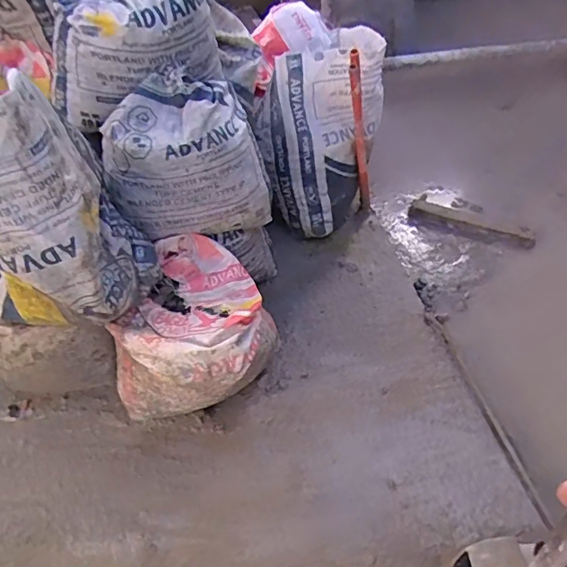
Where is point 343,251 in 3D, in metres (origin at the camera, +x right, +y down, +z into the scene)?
(0.164, -0.087, 1.384)

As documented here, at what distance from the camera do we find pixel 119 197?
1.015 metres

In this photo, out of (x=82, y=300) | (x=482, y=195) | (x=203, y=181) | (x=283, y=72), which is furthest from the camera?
(x=482, y=195)

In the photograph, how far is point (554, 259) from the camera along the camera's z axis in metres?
1.418

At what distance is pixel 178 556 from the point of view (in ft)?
2.953

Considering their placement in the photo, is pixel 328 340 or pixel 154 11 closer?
pixel 154 11

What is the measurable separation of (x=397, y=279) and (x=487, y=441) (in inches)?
18.39

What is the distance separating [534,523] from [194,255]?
33.09 inches

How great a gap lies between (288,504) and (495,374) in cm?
58.0

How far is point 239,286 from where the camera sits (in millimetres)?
1049

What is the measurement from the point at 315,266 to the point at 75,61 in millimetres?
728

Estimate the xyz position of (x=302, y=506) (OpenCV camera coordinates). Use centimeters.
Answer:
(3.7, 42.8, 96.3)

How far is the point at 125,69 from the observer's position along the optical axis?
94.4 cm

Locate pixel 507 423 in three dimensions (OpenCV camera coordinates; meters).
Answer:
(0.489, 0.307, 1.101)

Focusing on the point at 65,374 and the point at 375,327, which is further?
the point at 375,327

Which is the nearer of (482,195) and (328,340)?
(328,340)

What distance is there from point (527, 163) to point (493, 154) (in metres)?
0.110

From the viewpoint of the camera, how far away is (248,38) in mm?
1266

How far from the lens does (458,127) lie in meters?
1.749

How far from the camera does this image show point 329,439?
104.0 cm

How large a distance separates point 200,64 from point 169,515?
886 mm

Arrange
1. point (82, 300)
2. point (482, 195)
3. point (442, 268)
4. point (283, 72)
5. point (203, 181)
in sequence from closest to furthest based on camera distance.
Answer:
point (82, 300), point (203, 181), point (283, 72), point (442, 268), point (482, 195)

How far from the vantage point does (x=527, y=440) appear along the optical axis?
1.081 m
